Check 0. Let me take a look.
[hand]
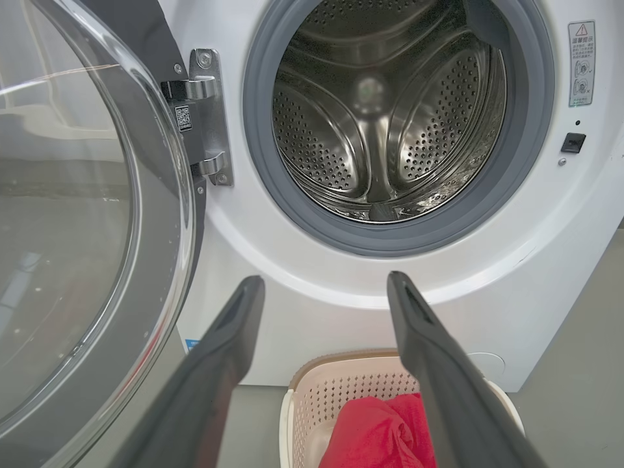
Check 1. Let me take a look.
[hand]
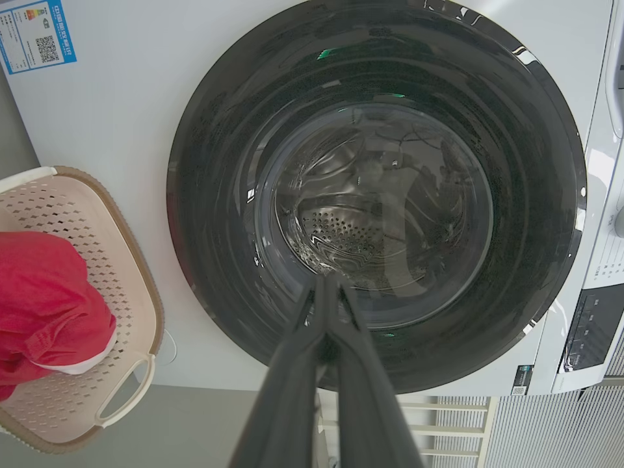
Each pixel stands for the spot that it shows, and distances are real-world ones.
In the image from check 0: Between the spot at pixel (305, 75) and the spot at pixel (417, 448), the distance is 604 millimeters.
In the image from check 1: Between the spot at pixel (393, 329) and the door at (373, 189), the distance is 188 millimeters.
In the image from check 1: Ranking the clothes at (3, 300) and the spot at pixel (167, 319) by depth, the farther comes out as the spot at pixel (167, 319).
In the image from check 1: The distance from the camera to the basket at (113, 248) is 428 millimeters.
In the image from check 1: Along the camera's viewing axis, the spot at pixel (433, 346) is 408 millimeters out.
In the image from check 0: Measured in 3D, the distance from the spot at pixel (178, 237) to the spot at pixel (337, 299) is 266 millimeters.
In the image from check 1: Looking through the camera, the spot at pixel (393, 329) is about 424 millimeters away.
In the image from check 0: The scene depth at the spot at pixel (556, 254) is 373 millimeters.
